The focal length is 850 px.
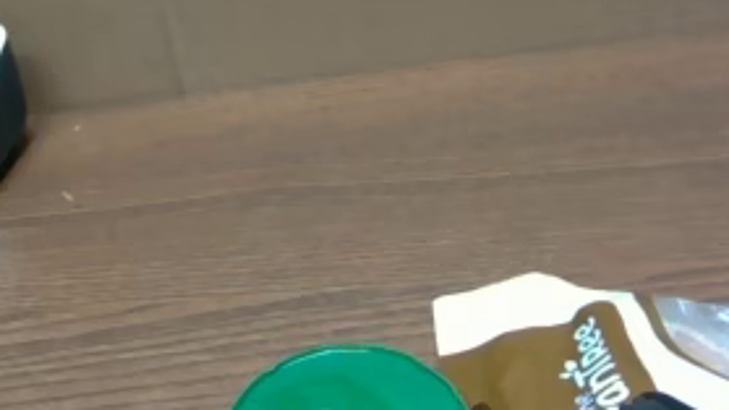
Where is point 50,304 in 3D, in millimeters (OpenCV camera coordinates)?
(-163, 52, 427)

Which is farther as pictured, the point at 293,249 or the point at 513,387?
the point at 293,249

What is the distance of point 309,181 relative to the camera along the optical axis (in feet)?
1.651

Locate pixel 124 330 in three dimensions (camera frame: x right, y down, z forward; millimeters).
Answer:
(-117, 61, 405)

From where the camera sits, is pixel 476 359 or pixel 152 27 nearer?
pixel 476 359

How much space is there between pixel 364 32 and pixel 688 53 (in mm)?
210

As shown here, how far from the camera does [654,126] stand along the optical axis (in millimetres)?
512

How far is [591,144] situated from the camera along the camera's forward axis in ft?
1.650

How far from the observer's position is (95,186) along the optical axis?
52.7 centimetres

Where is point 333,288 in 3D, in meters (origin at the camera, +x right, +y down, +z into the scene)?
(-0.017, 0.039, 0.418)

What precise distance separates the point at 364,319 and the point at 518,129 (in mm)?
187

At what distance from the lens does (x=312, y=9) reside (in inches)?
23.79

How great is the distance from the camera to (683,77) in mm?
557

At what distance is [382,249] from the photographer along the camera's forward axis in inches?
17.34

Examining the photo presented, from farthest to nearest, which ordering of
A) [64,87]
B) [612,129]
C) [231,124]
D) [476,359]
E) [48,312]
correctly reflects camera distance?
[64,87] → [231,124] → [612,129] → [48,312] → [476,359]

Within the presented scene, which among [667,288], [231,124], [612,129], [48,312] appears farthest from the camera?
[231,124]

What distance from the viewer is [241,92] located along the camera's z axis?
62.3cm

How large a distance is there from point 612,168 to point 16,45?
43.7 centimetres

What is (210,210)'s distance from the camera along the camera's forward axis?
0.487 meters

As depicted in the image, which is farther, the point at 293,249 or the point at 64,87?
the point at 64,87

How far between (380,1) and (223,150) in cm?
15.8

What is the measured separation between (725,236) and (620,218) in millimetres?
45

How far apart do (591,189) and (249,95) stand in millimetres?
260
